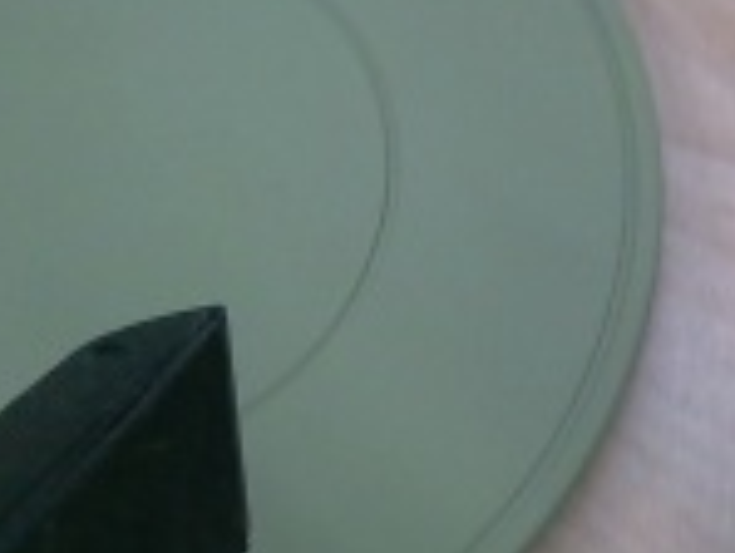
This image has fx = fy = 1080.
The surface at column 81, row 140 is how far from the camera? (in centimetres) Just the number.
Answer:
17.8
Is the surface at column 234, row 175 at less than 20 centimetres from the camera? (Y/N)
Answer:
Y
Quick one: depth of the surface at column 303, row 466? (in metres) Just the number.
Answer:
0.155
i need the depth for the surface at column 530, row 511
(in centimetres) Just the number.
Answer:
15.0
